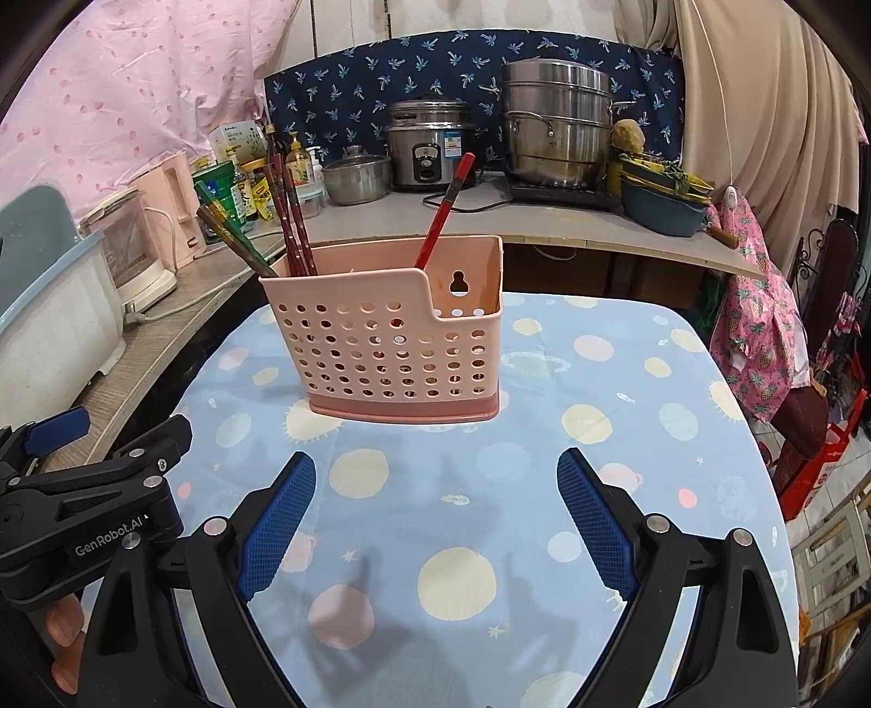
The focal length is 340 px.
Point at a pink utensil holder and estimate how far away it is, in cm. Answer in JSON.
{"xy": [385, 340], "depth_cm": 24.9}
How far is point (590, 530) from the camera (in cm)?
8.1
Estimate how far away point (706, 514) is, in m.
0.19
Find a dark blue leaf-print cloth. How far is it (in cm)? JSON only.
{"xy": [333, 99], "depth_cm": 84.9}
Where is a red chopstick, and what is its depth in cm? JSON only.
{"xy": [467, 160], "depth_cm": 20.4}
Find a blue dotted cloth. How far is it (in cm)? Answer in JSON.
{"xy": [436, 576], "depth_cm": 19.7}
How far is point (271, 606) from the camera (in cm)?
17.6
